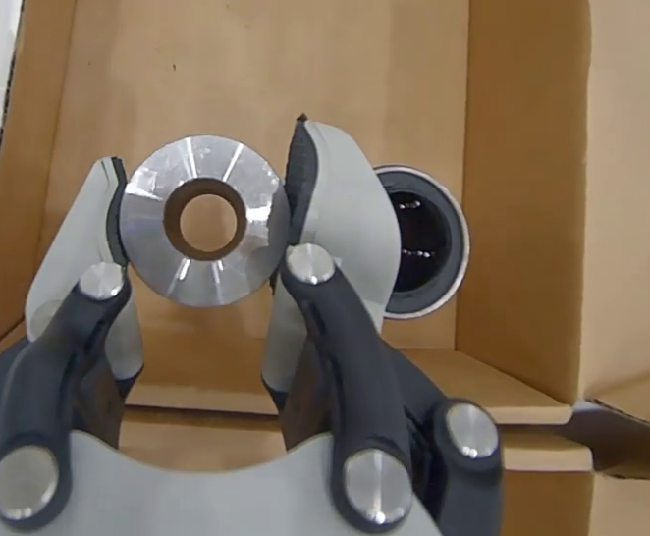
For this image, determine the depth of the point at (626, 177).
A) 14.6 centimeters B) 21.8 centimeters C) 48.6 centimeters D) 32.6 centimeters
B
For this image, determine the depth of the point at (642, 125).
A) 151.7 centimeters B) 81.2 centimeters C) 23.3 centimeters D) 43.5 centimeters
C
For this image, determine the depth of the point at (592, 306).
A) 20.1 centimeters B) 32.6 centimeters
A
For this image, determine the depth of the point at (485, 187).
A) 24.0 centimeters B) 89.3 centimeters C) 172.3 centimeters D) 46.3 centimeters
A
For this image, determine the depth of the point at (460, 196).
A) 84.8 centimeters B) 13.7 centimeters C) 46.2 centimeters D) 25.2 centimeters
D
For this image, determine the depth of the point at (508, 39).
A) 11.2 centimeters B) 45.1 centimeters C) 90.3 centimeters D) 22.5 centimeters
D
